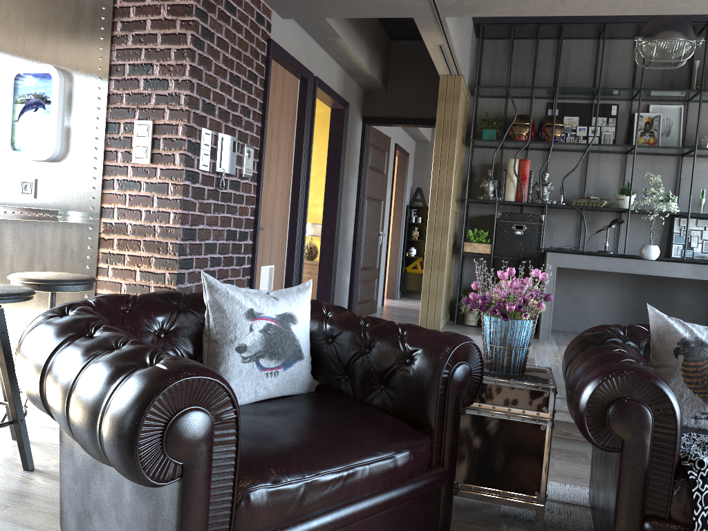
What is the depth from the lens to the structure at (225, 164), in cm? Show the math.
Edges: (227, 134), (223, 188)
Actual span across the view ≈ 36.8 cm
Span in pixels = √((227 − 223)² + (188 − 134)²) = 54 px
Focal length ≈ 610 px
Depth = focal length × actual span / span in pixels = 610 × 36.8 / 54 = 415.7 cm
